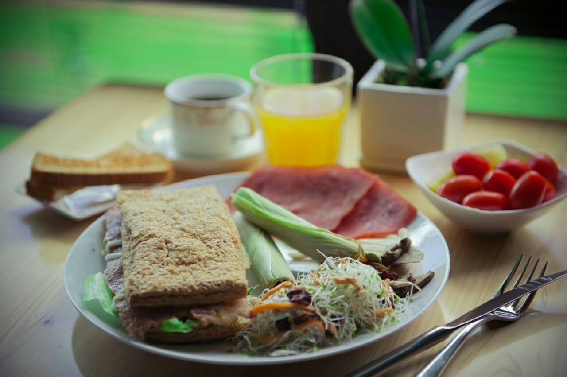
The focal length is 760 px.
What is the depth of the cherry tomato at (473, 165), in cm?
59.0
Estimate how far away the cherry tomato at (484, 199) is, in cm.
55.5
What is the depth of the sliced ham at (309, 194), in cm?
61.5
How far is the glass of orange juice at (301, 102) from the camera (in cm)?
66.0
